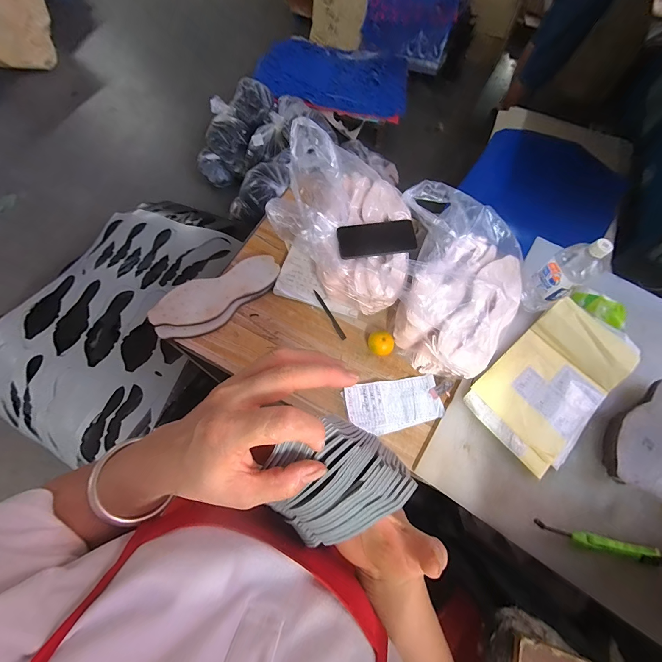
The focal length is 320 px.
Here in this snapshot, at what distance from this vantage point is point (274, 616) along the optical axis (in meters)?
0.215

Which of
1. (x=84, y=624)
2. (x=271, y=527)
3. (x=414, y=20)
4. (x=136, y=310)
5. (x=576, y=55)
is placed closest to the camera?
(x=84, y=624)

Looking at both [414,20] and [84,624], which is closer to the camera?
[84,624]

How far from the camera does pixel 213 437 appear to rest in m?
0.183

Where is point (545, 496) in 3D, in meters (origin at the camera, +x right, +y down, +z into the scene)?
(0.407, 0.315, 0.605)

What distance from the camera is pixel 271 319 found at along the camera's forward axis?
0.744m

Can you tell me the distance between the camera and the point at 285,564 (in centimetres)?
24.2

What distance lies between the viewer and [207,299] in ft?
2.281

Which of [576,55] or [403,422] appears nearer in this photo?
[403,422]

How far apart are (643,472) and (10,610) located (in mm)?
843

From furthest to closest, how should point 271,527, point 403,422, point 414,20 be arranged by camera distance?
1. point 414,20
2. point 403,422
3. point 271,527

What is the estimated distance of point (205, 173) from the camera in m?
1.652

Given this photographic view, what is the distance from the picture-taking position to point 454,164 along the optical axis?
185.1 cm

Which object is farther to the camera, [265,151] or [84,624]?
[265,151]

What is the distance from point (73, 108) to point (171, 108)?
0.570 m

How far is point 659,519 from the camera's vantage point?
574 mm

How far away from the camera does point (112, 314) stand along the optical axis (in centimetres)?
99.6

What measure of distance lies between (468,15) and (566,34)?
0.798 meters

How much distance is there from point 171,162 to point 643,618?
2552mm

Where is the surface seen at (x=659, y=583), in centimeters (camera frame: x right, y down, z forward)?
(56.9, 43.8, 55.1)

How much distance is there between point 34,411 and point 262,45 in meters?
2.468

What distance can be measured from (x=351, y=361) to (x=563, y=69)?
77.64 inches

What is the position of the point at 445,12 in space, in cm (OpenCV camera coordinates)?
(67.6, -188.2, 187.7)
